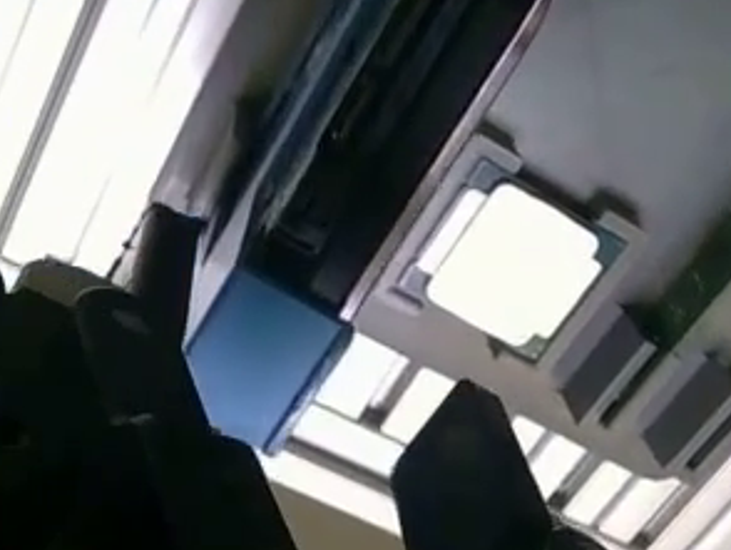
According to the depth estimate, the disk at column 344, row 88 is 14.5 cm from the camera.
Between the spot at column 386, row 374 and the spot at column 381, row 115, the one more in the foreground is the spot at column 381, row 115.
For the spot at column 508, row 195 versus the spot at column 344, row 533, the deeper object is the spot at column 344, row 533.
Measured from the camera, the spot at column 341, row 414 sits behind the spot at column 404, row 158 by 19.6 cm.
